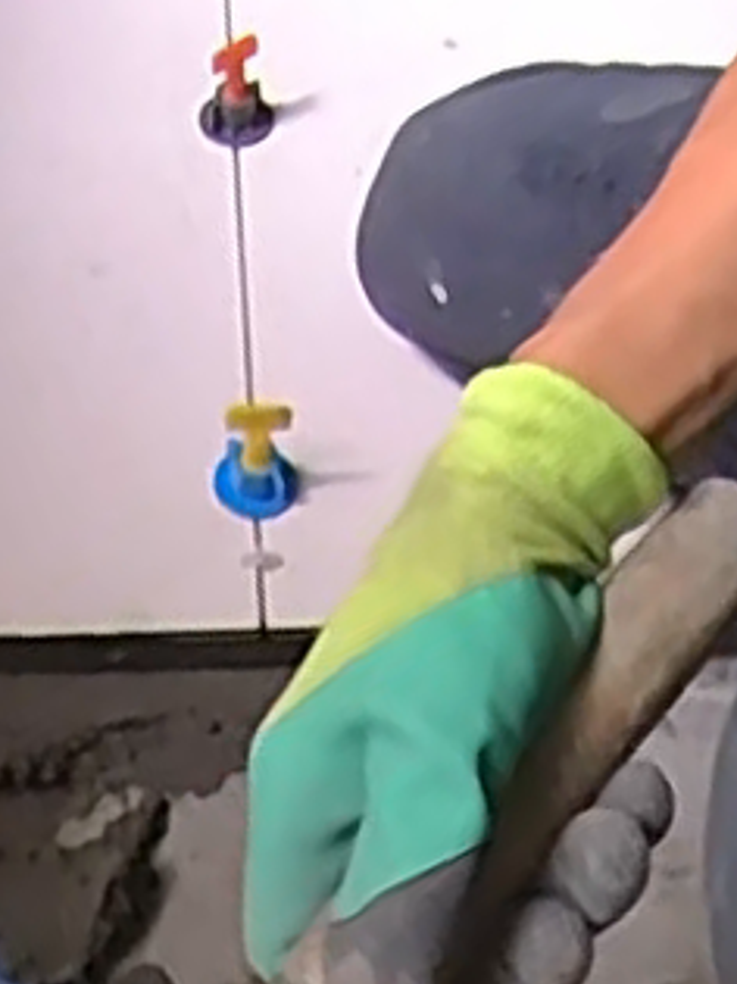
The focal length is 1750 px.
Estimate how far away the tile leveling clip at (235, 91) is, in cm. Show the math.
Edges: (237, 37), (237, 149)
Real size: about 5.2 cm
Apparent size = 149 - 37 = 112 px
Depth = focal length * real size / apparent size = 1750 * 5.2 / 112 = 81.2 cm
